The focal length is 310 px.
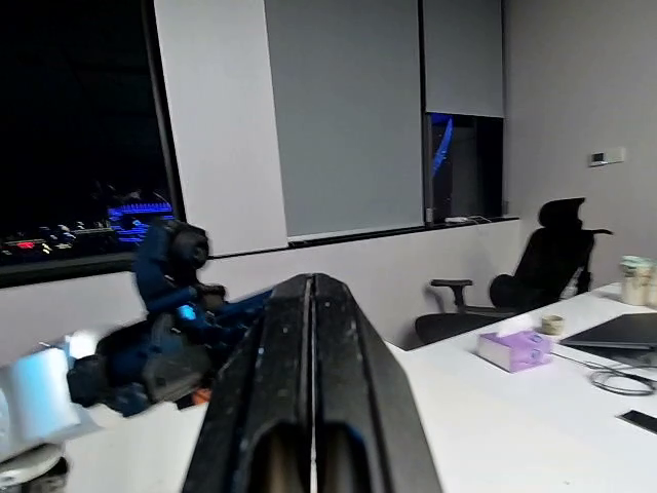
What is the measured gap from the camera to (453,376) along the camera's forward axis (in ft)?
2.214

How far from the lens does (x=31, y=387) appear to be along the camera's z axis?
0.173 metres

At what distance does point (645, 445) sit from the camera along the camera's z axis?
1.457 ft

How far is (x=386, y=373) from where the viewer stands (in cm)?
6.2

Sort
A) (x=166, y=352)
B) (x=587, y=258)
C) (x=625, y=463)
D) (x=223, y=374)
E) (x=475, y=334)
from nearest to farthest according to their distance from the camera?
(x=223, y=374) → (x=166, y=352) → (x=625, y=463) → (x=475, y=334) → (x=587, y=258)

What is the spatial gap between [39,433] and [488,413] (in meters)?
0.616

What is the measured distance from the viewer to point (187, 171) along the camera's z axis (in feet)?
4.292

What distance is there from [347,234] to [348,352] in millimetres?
1657

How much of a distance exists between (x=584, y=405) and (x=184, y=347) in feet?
2.267

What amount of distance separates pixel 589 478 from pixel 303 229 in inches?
53.63

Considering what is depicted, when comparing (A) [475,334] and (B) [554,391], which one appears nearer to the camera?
(B) [554,391]

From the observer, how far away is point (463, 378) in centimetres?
66.3

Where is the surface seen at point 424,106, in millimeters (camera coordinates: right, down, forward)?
(603, -925, 1829)

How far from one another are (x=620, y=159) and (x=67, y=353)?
2.311 metres

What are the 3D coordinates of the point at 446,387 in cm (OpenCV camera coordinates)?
(25.3, 25.1, 63.6)

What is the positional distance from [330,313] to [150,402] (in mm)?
134

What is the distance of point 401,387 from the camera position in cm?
6.1

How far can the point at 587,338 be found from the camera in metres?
0.729

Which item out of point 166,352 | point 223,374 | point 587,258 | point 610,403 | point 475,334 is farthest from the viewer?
point 587,258

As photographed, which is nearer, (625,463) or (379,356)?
(379,356)

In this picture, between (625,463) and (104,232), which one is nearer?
(625,463)

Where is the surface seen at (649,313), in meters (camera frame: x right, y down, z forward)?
(0.858, 0.129, 0.806)

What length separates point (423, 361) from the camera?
0.749m
